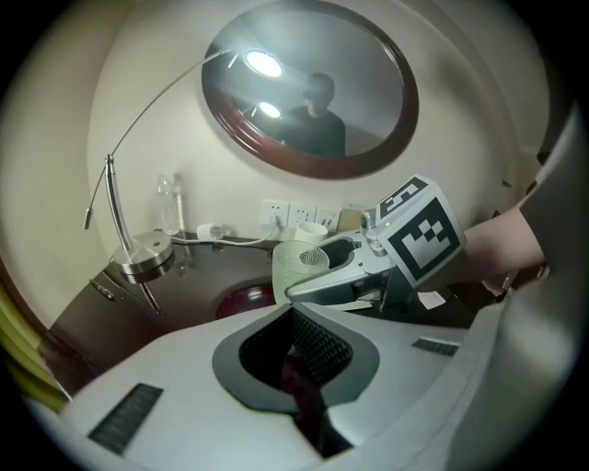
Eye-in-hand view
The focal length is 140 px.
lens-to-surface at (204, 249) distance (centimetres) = 38.6
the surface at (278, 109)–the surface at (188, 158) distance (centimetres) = 33.1
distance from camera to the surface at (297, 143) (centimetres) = 38.1
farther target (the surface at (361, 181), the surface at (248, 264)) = surface at (361, 181)
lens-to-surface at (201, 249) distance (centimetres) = 38.1
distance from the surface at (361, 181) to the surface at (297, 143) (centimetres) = 26.2
